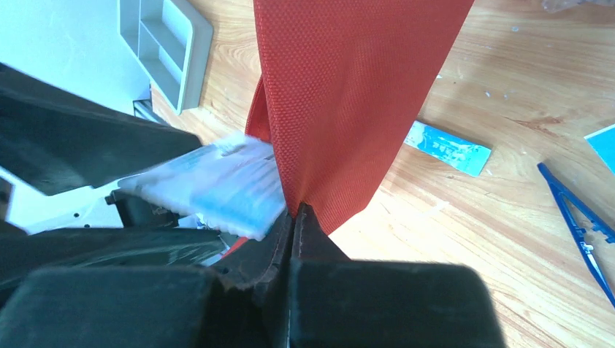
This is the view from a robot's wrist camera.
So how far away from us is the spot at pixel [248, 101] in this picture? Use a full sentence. In this image, the depth of the spot at pixel [248, 101] is roughly 395mm.
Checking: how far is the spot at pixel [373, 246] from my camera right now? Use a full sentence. In this image, the depth of the spot at pixel [373, 246] is roughly 315mm.
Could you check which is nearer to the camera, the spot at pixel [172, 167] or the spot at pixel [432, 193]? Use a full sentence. The spot at pixel [172, 167] and the spot at pixel [432, 193] differ in depth, and the closer of them is the spot at pixel [172, 167].
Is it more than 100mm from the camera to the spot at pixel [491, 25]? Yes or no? yes
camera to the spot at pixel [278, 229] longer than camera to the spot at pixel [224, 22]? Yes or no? no
